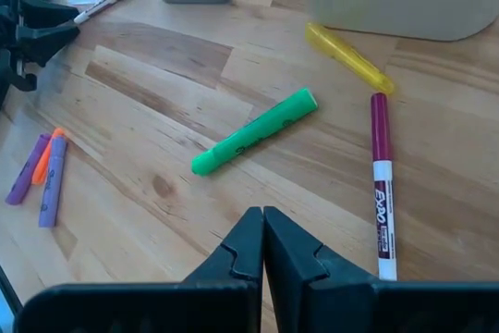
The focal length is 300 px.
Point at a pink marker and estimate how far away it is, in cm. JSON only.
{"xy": [380, 118], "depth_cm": 20.2}
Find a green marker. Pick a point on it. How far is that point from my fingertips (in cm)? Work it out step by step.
Where the fingertips would meet: pixel (266, 218), depth ≈ 10.9 cm
Green marker: pixel (299, 104), depth ≈ 22.7 cm
Forward = object depth - fingertip depth = 22.7 - 10.9 = 11.8 cm
Right of the fingertips ≈ 3.7 cm
Down from the fingertips ≈ -6.5 cm
Distance = sqrt(forward^2 + right^2 + down^2) = sqrt(11.8^2 + 3.7^2 + (-6.5)^2) = 14.0 cm
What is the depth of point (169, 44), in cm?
33.4
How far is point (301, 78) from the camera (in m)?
0.245
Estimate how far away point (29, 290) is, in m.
0.398
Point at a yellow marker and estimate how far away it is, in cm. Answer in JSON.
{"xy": [320, 37], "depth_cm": 23.2}
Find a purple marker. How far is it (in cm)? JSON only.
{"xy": [20, 188], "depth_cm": 43.2}
